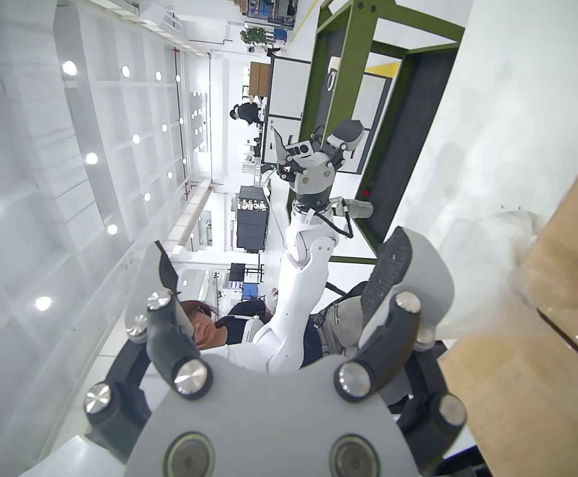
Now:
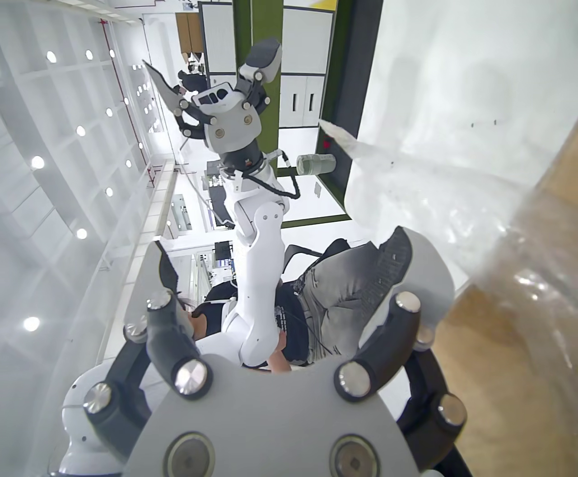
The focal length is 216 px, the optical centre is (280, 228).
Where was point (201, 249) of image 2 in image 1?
[217, 266]
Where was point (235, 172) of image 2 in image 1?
[309, 210]
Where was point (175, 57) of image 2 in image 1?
[232, 91]
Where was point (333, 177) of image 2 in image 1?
[368, 223]
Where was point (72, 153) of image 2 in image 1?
[124, 156]
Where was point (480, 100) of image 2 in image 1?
[510, 190]
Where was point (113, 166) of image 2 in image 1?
[156, 174]
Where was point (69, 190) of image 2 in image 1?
[112, 188]
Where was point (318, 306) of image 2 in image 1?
[336, 342]
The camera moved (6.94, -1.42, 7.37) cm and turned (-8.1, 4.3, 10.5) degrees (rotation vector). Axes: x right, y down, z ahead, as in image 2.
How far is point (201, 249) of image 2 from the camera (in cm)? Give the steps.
Match in image 1: (217, 266)
Lens distortion: small
Corrected for the turn = (217, 266) rotated by (8.1, -4.3, -10.5) degrees = (206, 248)
Parallax in x = 206 - 201 = 5 px, too small to triangulate
Depth ~ 547.9 cm
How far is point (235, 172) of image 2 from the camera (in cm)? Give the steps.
Match in image 1: (309, 210)
Lens distortion: small
Corrected for the turn = (309, 210) rotated by (8.1, -4.3, -10.5) degrees = (287, 175)
Parallax in x = 287 - 235 = 52 px
Pixels from centre = 287 - 280 = 7 px
Depth = (focal length * move right - pixels from centre * move ahead) / parallax = (216 * 6.94 - 7 * 7.37) / 52 = (1499.04 - 51.59) / 52 = 1447.45 / 52 = 27.8 cm
